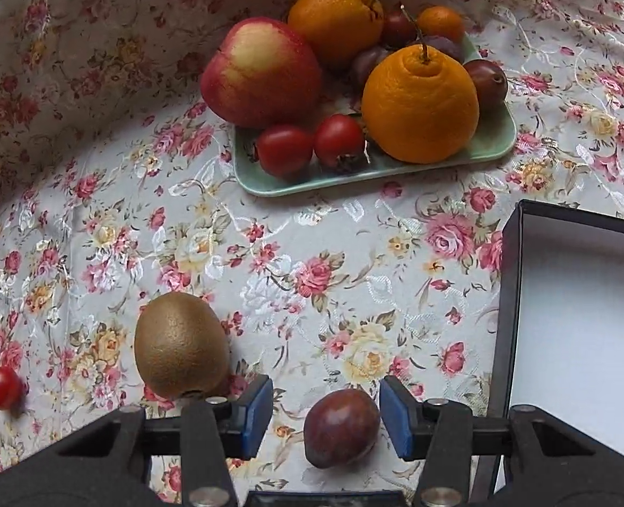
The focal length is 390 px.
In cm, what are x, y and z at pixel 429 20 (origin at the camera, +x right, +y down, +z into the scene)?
(8.3, -17.2, 24.5)

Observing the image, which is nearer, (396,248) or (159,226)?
(396,248)

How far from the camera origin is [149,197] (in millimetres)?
268

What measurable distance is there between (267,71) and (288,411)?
0.610ft

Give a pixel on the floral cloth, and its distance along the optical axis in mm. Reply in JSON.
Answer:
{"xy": [317, 268], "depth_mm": 223}

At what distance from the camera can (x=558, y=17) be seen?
249 mm

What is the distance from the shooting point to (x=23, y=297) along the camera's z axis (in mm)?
263

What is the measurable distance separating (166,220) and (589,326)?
0.27 metres

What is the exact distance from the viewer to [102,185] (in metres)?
0.28

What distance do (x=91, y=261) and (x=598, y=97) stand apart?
0.40 m

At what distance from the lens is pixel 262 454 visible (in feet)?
0.63

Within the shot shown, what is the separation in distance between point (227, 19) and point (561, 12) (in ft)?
0.93

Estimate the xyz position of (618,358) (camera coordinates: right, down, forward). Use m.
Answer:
(0.171, 0.055, 0.166)

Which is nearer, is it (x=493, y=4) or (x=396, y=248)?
(x=396, y=248)

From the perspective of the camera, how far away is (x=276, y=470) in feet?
0.61

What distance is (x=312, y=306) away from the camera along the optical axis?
0.22m

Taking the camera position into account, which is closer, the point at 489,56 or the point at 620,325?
the point at 620,325

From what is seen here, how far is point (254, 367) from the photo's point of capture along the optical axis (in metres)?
0.21
